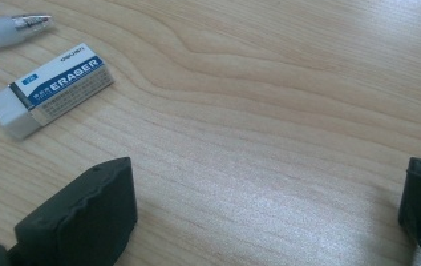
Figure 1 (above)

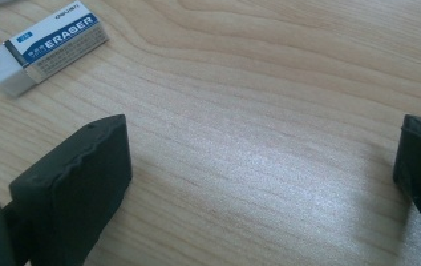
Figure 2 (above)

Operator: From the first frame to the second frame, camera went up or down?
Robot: down
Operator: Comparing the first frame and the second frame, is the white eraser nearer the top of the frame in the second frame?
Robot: yes
